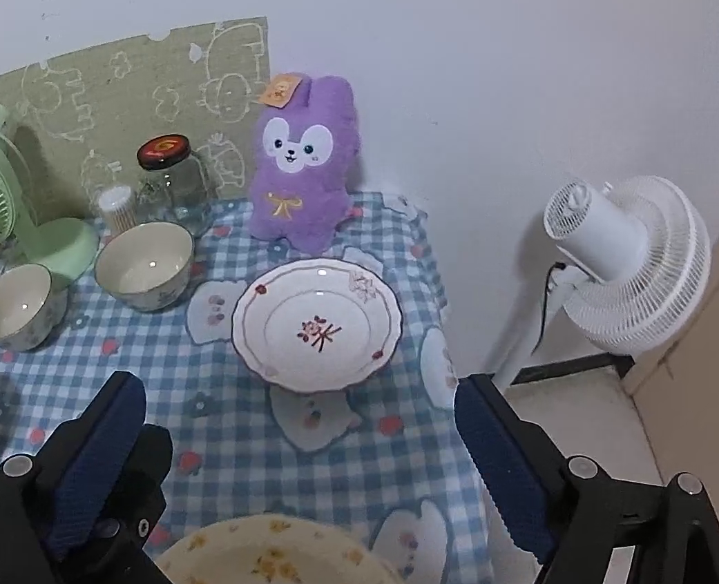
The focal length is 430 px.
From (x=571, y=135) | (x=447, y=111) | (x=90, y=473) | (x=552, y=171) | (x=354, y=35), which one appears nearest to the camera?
(x=90, y=473)

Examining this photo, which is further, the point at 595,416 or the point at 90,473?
the point at 595,416

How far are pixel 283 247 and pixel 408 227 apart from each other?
17.6 cm

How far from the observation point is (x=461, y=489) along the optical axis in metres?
0.35

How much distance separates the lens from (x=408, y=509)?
33.6 centimetres

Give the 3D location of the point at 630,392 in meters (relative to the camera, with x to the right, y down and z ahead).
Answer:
(0.903, 0.340, 1.174)

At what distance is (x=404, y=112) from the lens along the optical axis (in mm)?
552

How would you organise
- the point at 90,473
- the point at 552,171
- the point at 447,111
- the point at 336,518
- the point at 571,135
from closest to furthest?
the point at 90,473 < the point at 336,518 < the point at 447,111 < the point at 571,135 < the point at 552,171

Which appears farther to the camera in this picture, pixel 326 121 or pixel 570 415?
pixel 570 415

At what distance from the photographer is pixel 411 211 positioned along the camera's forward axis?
64.7 cm

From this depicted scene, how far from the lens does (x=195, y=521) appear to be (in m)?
0.32

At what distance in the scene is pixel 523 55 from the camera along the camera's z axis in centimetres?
50.0

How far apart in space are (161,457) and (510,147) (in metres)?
0.65

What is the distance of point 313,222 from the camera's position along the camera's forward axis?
515 mm

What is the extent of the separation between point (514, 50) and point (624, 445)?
1.17 metres

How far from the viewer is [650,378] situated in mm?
1086

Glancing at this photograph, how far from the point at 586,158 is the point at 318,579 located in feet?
2.36

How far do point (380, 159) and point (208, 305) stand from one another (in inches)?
12.66

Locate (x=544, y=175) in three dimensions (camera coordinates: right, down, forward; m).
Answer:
(0.322, -0.190, 0.661)

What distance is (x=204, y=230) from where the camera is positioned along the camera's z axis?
1.858 feet

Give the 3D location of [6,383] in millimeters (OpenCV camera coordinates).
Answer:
(-423, 123, 379)

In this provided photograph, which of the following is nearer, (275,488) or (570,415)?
(275,488)

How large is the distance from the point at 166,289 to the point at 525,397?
1109mm
